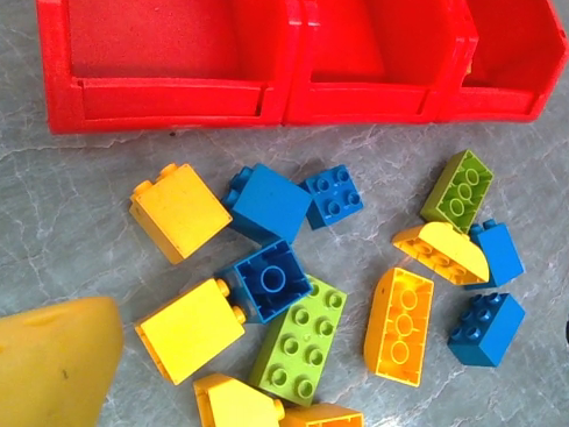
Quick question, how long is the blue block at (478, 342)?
5.4 centimetres

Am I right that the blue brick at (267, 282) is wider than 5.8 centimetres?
Nope

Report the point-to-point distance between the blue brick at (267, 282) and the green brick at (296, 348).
4.0 centimetres

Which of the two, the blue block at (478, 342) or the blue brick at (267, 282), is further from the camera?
The blue block

